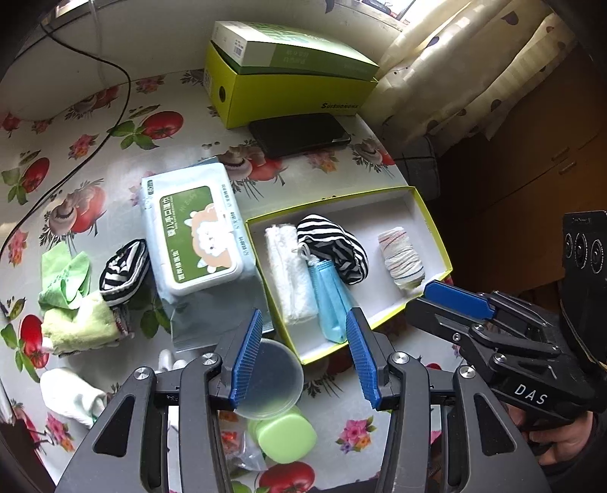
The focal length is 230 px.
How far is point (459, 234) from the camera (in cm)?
86.6
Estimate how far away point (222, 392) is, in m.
0.07
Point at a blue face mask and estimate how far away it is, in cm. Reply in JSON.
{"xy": [334, 298], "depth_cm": 22.6}
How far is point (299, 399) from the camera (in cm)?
22.1
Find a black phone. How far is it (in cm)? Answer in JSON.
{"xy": [283, 135], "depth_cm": 31.5}
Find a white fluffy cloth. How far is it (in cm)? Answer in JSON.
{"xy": [289, 269], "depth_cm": 23.0}
